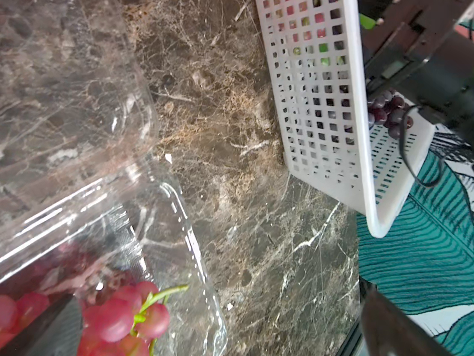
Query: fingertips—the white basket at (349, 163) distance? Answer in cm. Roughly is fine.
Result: approx 18 centimetres
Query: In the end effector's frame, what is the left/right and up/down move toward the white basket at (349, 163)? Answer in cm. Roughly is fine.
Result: 11 centimetres to the right; 3 centimetres down
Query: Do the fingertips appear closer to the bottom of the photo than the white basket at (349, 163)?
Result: yes
